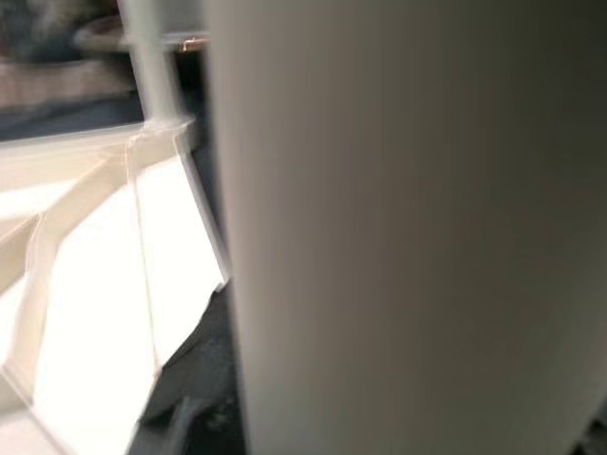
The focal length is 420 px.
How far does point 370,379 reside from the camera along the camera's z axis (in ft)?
0.191

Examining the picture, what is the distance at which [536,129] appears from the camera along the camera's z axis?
0.040 metres

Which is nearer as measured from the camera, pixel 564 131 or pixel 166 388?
pixel 564 131

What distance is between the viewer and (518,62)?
38 mm

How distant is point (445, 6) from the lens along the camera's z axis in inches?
1.49

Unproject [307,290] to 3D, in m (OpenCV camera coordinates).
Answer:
(0.001, 0.008, 0.054)

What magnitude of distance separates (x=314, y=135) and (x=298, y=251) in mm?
15

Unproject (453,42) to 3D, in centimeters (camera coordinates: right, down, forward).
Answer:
(1.4, -1.8, 3.9)

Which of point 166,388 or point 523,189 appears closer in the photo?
point 523,189

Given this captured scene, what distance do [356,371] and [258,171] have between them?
0.031 m

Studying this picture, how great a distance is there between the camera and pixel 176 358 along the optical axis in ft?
0.230

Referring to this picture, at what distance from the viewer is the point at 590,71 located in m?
0.038

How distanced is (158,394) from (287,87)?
0.166ft

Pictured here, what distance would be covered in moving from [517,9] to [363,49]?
0.014m

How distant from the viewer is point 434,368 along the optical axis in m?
0.055

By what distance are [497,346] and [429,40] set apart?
36 mm

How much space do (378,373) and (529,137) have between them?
3.6 cm

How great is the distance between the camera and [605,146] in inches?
1.55

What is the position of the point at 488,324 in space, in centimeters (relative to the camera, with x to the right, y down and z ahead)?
(2.2, 1.2, 4.9)

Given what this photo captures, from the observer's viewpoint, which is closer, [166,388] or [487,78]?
[487,78]

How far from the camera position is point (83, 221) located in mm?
314
